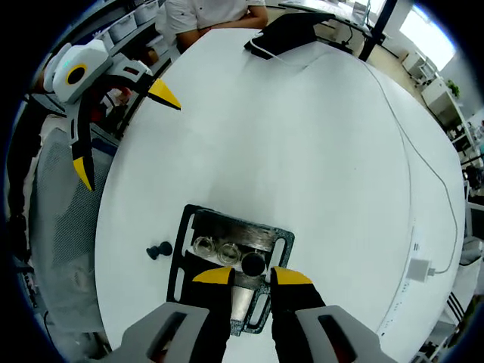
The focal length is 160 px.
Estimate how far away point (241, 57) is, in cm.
24.5
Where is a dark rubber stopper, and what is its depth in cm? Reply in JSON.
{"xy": [253, 263], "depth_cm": 11.8}
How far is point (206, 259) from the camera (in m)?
0.136
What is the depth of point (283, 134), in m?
0.207
